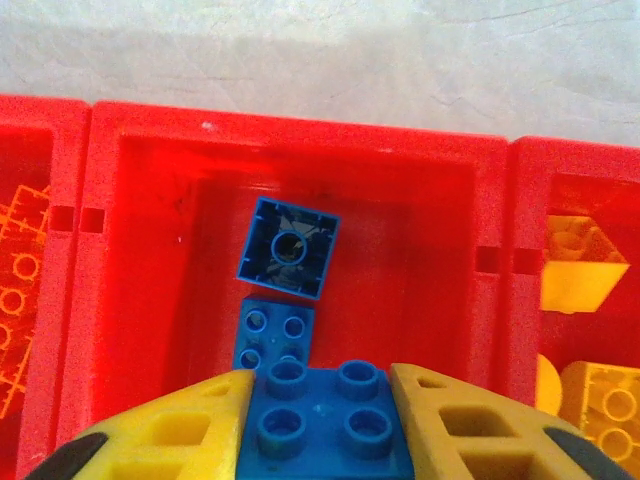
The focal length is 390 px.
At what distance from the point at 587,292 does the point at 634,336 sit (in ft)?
0.157

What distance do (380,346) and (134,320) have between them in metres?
0.107

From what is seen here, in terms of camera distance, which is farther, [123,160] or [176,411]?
[123,160]

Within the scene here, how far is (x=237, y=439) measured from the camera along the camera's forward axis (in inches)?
2.54

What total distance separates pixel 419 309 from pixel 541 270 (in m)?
0.059

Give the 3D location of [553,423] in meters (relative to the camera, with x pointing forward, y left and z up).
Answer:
(0.063, -0.039, -0.030)

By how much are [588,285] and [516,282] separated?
76mm

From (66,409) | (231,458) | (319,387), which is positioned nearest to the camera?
(231,458)

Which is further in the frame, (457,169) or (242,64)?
(242,64)

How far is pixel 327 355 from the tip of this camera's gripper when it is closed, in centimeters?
9.3

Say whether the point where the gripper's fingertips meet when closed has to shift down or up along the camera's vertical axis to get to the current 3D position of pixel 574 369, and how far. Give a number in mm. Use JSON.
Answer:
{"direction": "down", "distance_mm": 19}

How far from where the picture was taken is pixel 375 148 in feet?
0.361

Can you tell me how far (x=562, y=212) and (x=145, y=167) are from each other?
0.166m

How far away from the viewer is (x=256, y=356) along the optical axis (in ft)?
0.539

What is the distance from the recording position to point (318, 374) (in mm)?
85

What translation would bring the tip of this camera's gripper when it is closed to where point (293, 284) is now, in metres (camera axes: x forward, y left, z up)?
(0.052, 0.010, 0.019)

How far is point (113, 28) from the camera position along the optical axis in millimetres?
193

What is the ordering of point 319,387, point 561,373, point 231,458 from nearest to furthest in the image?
point 231,458 < point 319,387 < point 561,373

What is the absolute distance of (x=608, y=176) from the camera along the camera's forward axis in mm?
106

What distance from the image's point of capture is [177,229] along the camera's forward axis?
0.519 feet

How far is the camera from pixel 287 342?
165 millimetres

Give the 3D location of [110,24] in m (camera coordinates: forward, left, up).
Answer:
(0.193, 0.102, 0.108)

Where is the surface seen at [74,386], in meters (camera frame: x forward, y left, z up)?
(0.110, 0.068, -0.041)

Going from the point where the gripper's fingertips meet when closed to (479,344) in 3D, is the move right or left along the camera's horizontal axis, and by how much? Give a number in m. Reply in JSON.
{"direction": "right", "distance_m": 0.044}

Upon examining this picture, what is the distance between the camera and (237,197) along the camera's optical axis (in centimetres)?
18.6

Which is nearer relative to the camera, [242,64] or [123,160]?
[123,160]
